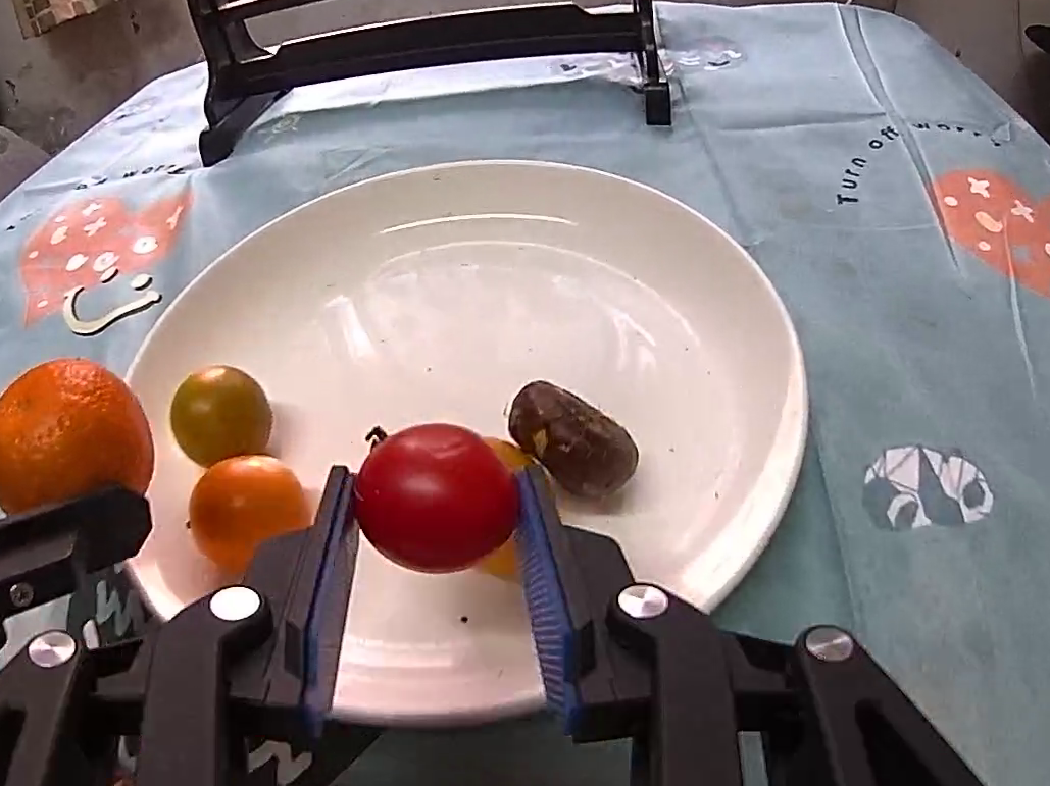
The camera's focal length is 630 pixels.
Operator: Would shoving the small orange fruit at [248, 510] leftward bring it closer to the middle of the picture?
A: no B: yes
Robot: A
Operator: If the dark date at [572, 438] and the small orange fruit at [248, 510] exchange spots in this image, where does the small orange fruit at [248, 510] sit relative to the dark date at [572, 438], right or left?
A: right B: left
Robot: A
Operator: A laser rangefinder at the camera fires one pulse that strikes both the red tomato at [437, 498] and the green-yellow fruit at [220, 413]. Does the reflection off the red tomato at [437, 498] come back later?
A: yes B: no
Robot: B
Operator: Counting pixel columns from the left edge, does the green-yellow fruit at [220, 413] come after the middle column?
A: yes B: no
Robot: B
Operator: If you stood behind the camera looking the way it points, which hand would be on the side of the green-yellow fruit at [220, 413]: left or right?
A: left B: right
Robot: A
